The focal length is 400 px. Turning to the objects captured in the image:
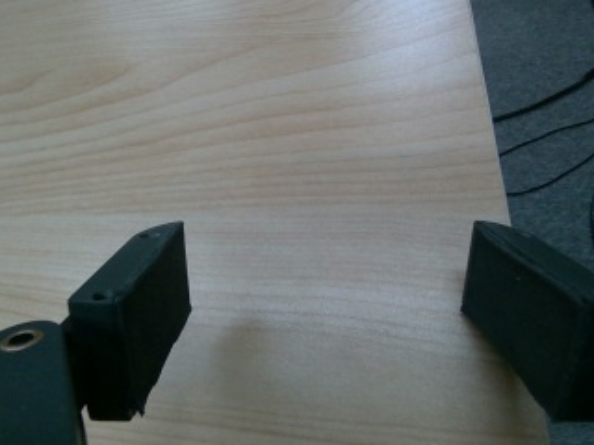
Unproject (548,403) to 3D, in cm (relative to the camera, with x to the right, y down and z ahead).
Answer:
(4.2, 3.0, 6.7)

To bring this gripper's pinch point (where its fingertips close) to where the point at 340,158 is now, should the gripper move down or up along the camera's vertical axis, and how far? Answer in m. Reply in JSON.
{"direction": "up", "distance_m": 0.028}

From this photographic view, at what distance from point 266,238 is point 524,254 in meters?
0.074

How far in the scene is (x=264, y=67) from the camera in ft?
0.552

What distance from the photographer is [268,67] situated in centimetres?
16.8

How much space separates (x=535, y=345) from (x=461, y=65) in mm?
112

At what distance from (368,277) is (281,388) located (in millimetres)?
38

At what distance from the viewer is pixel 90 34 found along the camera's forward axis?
0.692ft

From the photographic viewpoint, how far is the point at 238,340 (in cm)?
11.2

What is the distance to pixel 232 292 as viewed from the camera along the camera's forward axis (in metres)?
0.120

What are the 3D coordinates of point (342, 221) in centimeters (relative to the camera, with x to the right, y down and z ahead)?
(1.4, 0.0, 12.4)

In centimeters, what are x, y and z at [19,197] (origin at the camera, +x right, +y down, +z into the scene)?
(-11.0, -1.0, 15.8)

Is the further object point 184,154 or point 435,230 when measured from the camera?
point 184,154

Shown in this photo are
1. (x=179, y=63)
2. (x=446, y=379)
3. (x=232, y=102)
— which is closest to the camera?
(x=446, y=379)

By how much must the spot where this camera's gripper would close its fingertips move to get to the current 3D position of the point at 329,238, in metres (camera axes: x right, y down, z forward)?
(0.002, -0.002, 0.010)

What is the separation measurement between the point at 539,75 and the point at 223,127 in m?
1.156

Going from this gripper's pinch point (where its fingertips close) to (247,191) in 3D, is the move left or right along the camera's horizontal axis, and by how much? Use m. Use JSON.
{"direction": "left", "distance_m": 0.025}

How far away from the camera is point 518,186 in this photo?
90.1 centimetres

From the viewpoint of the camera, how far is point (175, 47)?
7.43 inches

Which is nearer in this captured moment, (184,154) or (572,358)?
(572,358)

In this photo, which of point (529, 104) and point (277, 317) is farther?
point (529, 104)

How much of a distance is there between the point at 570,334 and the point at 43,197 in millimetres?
171

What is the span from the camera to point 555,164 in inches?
35.70

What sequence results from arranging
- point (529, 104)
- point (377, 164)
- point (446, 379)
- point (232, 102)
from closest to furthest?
point (446, 379) → point (377, 164) → point (232, 102) → point (529, 104)

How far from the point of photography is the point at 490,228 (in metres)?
0.084

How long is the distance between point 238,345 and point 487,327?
0.207ft

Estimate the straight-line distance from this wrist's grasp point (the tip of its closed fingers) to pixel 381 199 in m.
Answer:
0.026
